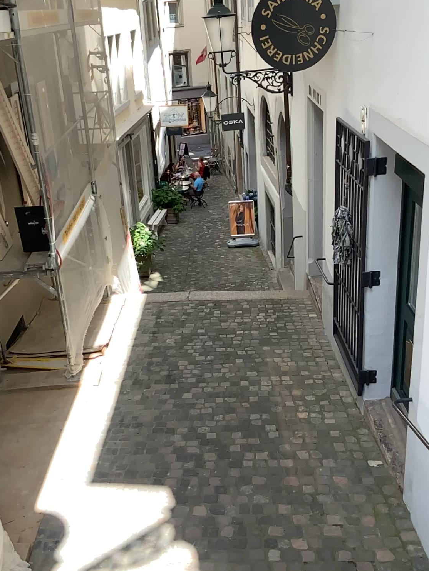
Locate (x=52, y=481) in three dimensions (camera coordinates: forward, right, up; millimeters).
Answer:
(4372, -1140, -1381)

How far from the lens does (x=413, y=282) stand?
4.45 meters

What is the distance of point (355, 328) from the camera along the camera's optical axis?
499cm

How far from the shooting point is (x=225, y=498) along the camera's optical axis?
13.4ft

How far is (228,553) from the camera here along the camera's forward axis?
355cm

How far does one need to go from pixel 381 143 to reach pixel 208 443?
2548 mm

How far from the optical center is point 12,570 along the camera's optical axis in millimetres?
3393

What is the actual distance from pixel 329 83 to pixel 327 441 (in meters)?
2.83

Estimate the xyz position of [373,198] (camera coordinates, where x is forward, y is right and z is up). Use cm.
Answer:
(442, 115, 63)

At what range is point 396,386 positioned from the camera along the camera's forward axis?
4.82 meters

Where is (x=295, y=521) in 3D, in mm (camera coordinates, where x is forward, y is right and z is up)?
(3819, 493, -1446)

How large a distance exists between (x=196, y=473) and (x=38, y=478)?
1.11 meters

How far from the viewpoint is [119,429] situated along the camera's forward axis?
5020 mm

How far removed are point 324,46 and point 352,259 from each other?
5.33 feet

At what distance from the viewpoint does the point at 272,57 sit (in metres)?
4.40

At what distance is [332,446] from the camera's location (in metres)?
4.61
